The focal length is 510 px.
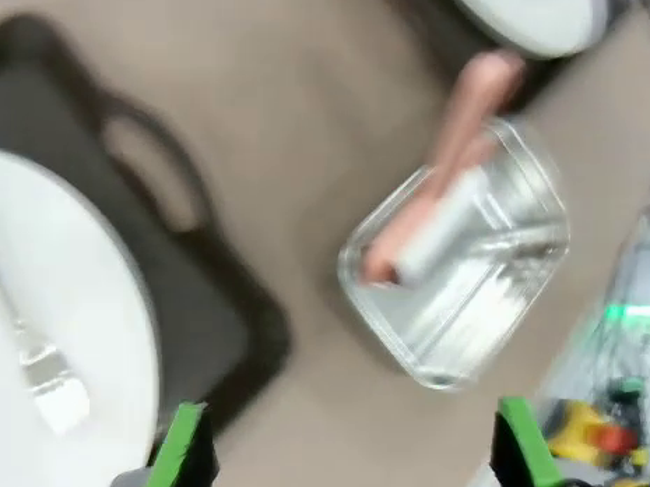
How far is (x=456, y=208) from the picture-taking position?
35.2 centimetres

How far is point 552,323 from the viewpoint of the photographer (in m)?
0.45

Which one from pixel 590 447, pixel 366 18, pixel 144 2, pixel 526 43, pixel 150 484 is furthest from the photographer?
pixel 590 447

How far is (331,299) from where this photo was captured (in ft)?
1.16

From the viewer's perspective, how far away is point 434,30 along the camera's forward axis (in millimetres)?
415

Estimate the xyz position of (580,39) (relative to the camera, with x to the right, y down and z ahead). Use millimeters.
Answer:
(276, -228, 476)

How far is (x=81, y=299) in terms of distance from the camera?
26.6 cm

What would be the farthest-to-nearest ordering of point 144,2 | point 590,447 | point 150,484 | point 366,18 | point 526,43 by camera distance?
point 590,447, point 526,43, point 366,18, point 144,2, point 150,484

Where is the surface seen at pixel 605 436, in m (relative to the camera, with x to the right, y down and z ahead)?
(0.363, 0.246, 0.553)

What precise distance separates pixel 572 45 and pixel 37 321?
54.0cm

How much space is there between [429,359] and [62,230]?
0.27 meters

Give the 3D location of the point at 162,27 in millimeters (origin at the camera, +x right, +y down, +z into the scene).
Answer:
(-114, -153, 323)

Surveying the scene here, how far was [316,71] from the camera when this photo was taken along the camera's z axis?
0.37m

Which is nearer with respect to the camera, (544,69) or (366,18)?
(366,18)

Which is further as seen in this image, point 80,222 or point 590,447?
point 590,447

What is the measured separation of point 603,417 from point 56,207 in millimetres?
756

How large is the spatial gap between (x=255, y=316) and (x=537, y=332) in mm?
270

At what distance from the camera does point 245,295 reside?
32.8cm

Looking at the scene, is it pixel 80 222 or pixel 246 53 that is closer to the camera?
pixel 80 222

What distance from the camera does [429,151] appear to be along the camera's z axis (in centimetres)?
40.4

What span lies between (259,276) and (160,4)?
0.21 meters

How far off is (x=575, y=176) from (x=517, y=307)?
0.705 feet

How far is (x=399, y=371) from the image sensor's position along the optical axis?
0.37 meters
